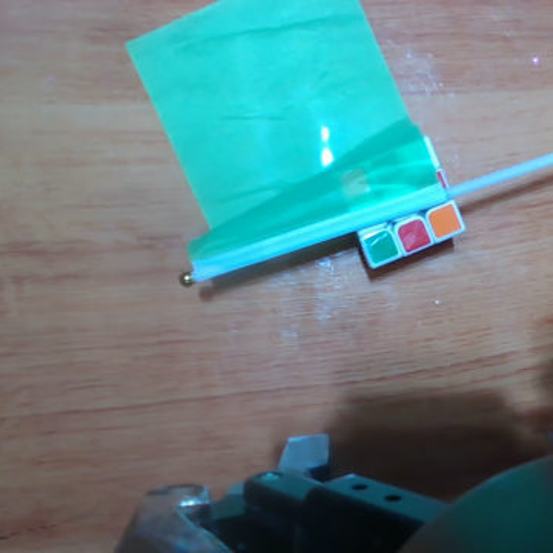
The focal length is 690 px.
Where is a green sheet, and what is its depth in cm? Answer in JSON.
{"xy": [294, 135], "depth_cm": 42.3}
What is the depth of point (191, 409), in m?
0.425
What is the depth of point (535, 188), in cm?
42.4
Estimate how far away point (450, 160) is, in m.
0.424
